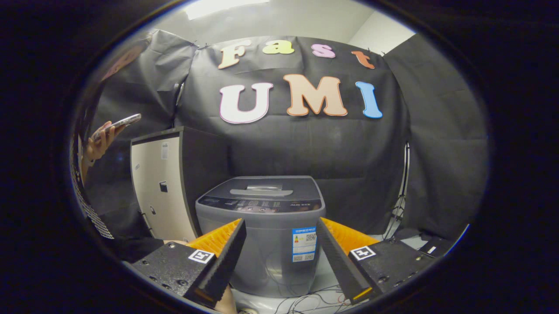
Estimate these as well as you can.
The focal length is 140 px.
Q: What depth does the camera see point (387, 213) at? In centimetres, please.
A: 76.1 centimetres.
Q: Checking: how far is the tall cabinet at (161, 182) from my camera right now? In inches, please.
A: 13.9 inches.
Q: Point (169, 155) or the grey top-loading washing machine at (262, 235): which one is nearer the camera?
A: The grey top-loading washing machine at (262, 235).
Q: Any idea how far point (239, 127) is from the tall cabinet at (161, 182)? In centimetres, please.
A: 48.6 centimetres.
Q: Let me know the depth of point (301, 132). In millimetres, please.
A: 719 millimetres.
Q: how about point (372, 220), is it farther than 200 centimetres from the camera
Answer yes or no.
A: No.
